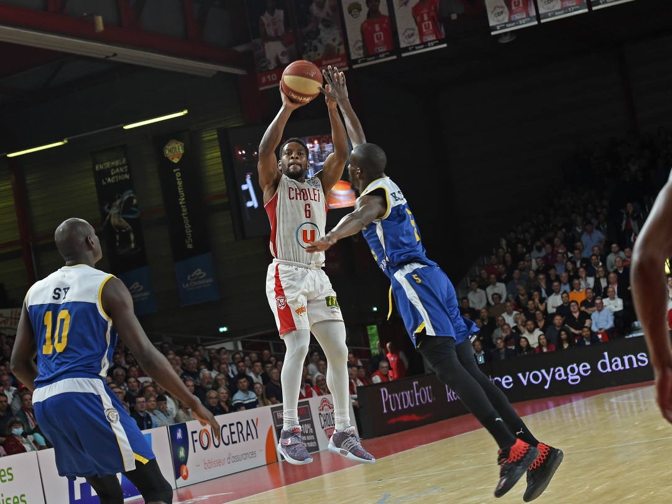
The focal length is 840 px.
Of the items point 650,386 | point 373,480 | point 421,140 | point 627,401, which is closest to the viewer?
point 373,480

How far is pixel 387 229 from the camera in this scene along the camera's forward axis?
5573mm

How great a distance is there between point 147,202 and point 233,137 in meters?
5.06

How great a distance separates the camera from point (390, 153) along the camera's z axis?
2265 cm

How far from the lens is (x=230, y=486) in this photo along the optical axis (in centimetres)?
1015

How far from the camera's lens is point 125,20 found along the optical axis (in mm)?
15829

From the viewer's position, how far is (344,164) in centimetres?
649

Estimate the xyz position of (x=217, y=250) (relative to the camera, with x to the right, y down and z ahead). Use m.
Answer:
(-3.00, -0.05, 21.20)

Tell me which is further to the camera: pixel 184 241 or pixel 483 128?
pixel 483 128

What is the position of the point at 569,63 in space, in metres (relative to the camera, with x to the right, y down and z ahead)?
(6.93, -5.61, 24.96)

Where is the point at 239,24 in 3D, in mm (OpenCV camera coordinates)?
(-2209, -5183, 19108)

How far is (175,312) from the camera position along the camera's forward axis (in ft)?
70.3

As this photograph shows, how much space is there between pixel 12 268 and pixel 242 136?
29.5ft

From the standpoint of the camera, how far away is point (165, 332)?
2142 centimetres

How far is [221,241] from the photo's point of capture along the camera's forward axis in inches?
830

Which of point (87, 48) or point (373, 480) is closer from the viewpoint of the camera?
point (373, 480)

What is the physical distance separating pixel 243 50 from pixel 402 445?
10.7m

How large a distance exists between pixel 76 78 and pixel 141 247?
15.2 ft

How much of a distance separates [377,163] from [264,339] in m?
15.8

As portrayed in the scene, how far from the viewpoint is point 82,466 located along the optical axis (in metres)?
4.44

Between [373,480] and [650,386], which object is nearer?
[373,480]

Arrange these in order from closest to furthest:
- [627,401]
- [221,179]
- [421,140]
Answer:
[627,401], [221,179], [421,140]

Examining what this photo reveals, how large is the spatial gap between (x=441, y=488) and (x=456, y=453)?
252cm
